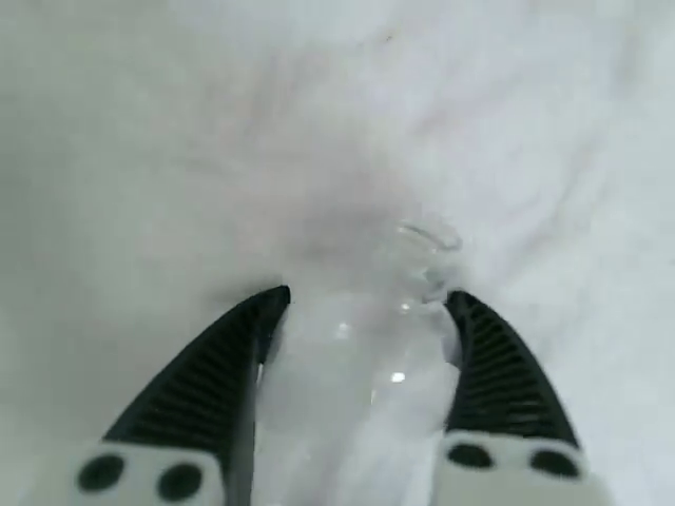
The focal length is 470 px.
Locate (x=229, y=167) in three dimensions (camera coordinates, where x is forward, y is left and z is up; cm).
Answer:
(11.6, 2.9, 2.1)

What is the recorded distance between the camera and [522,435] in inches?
3.31

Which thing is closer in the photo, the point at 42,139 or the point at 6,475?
the point at 42,139

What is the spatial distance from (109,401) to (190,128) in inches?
3.45

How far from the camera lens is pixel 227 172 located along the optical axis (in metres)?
0.117

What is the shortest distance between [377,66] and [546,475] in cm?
8.6

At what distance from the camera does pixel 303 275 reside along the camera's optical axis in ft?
0.428

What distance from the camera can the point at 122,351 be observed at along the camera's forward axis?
13.5cm

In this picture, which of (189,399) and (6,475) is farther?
(6,475)

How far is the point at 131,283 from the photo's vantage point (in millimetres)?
126

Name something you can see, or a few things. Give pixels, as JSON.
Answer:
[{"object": "clear capless bottle", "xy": [369, 364]}]

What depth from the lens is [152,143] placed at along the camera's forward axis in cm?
11.1

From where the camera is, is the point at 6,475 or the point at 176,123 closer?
the point at 176,123

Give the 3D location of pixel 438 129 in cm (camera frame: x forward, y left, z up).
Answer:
(11.4, -2.2, 3.0)

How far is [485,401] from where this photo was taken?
92 millimetres

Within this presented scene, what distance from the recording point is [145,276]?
0.411 ft

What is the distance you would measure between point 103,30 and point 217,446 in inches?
3.44
